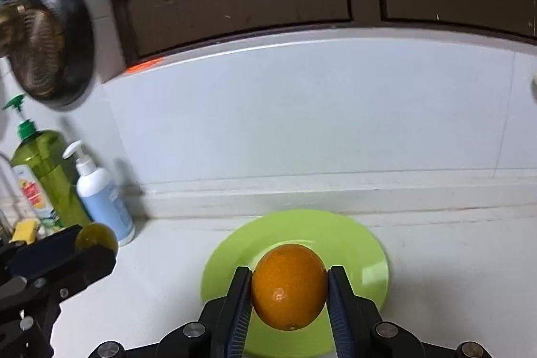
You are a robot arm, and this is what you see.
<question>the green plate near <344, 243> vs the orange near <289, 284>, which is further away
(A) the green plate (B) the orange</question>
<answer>A</answer>
